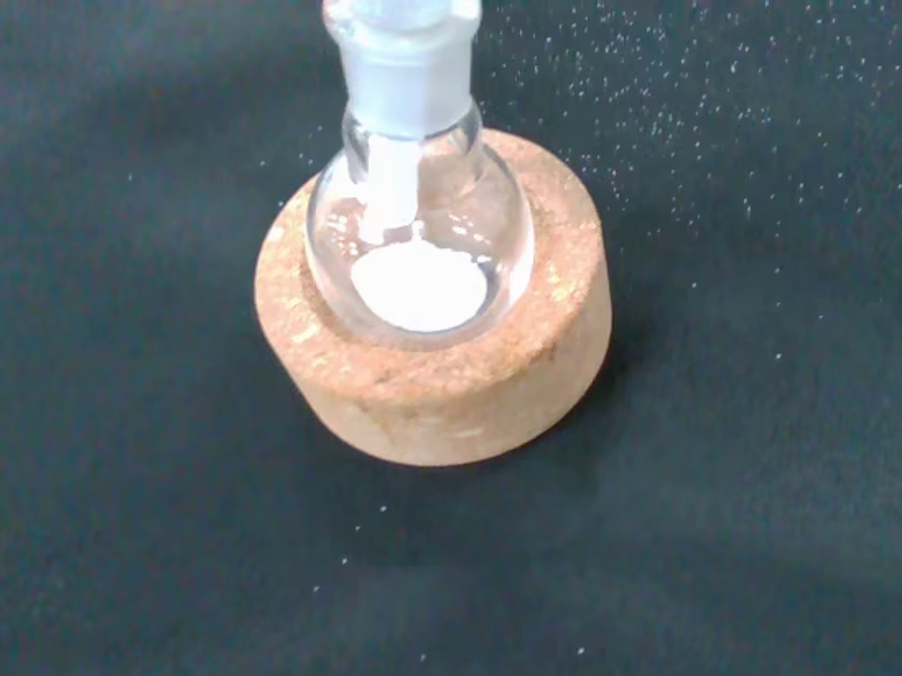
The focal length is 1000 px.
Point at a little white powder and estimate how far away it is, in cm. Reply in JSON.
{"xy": [418, 287], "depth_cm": 20.7}
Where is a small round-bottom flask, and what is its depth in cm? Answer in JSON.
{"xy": [418, 212], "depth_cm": 19.9}
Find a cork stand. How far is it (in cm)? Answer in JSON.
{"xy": [469, 402], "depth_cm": 20.5}
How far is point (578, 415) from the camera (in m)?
0.229
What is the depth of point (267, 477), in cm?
23.0
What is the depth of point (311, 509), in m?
0.224
